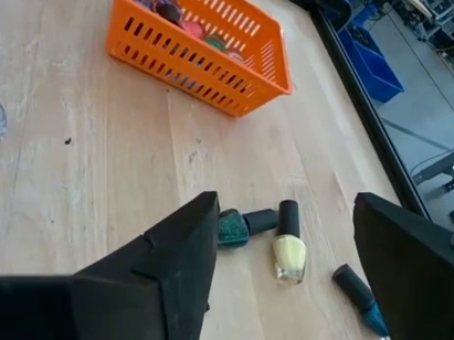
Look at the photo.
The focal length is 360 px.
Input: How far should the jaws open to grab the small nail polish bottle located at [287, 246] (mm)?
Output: 21 millimetres
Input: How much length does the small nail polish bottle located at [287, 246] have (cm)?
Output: 6.2 centimetres
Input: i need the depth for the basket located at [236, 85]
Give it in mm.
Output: 287 millimetres
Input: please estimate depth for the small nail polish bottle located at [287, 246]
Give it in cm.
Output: 25.3 centimetres
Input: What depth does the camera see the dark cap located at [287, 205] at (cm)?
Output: 27.9 centimetres
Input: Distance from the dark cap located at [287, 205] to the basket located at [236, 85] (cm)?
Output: 10.3 centimetres
